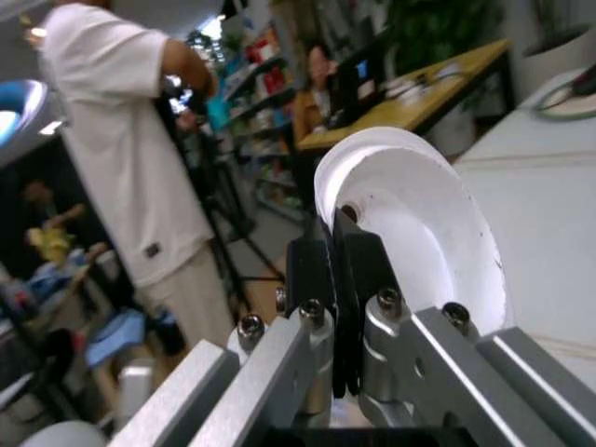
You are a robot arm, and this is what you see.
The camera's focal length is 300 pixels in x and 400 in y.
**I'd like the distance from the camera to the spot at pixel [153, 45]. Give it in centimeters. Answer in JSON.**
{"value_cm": 74.9}

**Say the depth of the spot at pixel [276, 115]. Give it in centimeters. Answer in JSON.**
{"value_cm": 292.6}

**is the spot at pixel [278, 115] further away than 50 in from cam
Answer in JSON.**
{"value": true}

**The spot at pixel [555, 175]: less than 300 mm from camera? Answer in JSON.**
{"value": false}

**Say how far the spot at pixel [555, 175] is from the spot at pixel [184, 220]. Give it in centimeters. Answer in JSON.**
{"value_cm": 95.3}

